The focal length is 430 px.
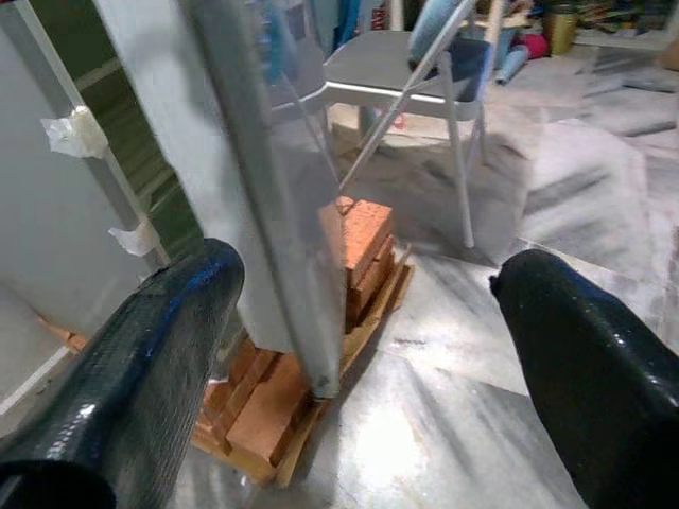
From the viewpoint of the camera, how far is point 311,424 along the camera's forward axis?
2.561ft

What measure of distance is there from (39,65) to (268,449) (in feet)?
2.109

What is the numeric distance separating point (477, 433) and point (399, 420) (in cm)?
14.5

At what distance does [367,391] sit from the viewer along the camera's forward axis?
87.1 centimetres

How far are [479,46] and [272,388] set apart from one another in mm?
952

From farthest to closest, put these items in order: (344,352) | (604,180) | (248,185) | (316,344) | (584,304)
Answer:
(604,180) > (344,352) > (316,344) > (248,185) > (584,304)

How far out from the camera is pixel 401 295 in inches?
40.34

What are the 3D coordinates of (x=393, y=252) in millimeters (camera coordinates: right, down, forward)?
(129, 10, 1037)

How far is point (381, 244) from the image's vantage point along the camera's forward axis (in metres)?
0.955

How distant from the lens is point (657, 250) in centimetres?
106.5

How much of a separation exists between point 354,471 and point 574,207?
0.918m

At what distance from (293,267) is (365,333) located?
483mm

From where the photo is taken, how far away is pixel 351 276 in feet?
2.815

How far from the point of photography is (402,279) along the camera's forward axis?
1.050m

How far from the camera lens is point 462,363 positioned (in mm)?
898

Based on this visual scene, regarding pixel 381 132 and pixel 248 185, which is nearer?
pixel 248 185

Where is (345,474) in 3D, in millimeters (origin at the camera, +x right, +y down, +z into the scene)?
(11, 403, 768)

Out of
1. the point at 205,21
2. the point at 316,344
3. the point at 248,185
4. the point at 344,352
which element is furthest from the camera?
the point at 344,352

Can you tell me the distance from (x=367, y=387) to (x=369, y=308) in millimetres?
173

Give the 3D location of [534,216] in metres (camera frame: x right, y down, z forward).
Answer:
(0.538, -0.088, 1.189)

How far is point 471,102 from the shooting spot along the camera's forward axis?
0.889 metres

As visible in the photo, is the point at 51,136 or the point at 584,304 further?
the point at 51,136

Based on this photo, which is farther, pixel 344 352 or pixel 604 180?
pixel 604 180
